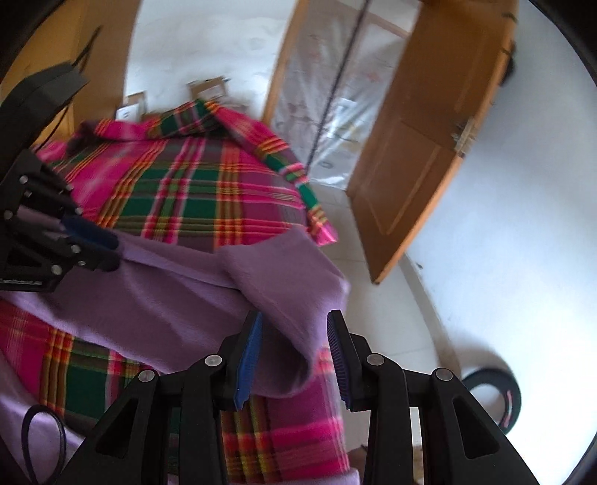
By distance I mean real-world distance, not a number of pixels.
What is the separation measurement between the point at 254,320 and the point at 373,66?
6.272ft

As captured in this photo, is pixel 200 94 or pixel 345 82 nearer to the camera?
pixel 200 94

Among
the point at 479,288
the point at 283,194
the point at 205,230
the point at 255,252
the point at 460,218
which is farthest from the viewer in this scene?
the point at 460,218

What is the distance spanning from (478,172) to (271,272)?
1236 mm

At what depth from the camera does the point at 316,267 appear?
18.3 cm

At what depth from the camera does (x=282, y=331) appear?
0.14 meters

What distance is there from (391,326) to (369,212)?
2.577 ft

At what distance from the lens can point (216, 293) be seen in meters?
0.16

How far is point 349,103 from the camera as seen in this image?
1.45m

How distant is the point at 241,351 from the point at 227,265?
3.46 inches

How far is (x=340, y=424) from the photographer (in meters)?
0.12

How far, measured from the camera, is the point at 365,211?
1554 mm

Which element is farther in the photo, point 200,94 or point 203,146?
point 200,94

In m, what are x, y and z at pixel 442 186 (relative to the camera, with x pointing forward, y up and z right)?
(0.819, 0.305, 0.627)

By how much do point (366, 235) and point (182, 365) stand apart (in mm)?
1486

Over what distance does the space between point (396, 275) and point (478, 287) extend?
0.53 m

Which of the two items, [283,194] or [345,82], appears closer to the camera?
[283,194]

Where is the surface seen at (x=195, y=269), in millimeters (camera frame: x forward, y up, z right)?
(161, -10, -76)

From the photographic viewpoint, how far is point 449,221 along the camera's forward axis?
3.525 feet

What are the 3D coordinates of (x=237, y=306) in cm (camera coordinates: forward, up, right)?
(15.6, -3.5, -4.2)

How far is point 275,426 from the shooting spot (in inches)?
4.49

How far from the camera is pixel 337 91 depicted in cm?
136.5

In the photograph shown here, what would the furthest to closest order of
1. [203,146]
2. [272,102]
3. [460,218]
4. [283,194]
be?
[272,102] > [460,218] > [203,146] > [283,194]
